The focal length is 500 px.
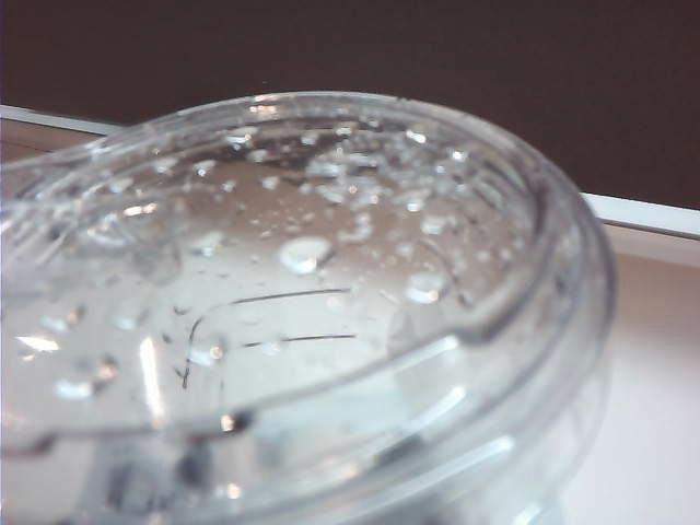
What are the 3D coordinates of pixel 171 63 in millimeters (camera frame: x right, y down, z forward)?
(-139, -148, 376)

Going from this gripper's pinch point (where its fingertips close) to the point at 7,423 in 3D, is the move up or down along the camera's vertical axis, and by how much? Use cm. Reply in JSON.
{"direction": "down", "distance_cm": 2.5}

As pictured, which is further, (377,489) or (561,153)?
(561,153)

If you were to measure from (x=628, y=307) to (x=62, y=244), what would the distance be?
0.294 metres

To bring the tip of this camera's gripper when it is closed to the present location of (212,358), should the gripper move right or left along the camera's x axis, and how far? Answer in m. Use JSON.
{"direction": "left", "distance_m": 0.054}

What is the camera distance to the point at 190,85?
379 mm

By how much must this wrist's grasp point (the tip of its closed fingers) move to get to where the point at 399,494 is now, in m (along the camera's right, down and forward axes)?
(0.023, 0.037, 0.063)

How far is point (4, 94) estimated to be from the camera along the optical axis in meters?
0.507

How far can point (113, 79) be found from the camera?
1.365 feet

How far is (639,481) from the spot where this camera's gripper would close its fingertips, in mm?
124

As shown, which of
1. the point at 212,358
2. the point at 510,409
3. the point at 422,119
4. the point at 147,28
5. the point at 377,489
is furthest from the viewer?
the point at 147,28

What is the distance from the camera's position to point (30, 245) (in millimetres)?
277

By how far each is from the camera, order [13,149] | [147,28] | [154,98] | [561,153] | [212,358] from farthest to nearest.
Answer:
1. [13,149]
2. [154,98]
3. [147,28]
4. [561,153]
5. [212,358]

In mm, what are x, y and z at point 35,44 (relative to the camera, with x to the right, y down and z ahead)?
(-283, -191, 439)

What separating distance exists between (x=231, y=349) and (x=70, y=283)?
0.099 metres

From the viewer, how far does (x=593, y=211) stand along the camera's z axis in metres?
0.292

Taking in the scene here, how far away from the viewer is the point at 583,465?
0.168 metres

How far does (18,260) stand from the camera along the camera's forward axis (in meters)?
0.268

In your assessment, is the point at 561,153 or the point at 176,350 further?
the point at 561,153

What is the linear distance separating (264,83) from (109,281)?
0.562 feet

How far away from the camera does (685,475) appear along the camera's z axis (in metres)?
0.161

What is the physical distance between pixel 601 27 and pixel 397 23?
104 millimetres

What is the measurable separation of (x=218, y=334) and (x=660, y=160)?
0.235 meters

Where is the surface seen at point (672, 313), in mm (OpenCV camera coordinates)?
(144, 24, 228)

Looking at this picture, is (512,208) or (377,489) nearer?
(377,489)

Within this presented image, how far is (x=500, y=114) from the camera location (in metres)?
0.278

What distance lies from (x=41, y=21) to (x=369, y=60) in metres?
0.310
